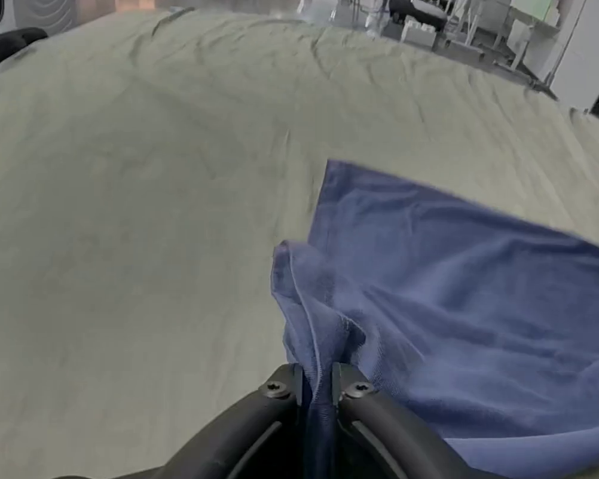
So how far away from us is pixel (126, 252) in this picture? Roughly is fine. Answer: about 251 millimetres
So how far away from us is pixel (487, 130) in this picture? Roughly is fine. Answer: about 521 millimetres
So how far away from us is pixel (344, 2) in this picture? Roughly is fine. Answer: about 4009 millimetres
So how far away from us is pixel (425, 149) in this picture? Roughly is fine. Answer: about 429 millimetres
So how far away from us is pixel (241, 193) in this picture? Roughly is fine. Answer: about 315 millimetres
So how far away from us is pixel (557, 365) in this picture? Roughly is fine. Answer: about 218 millimetres
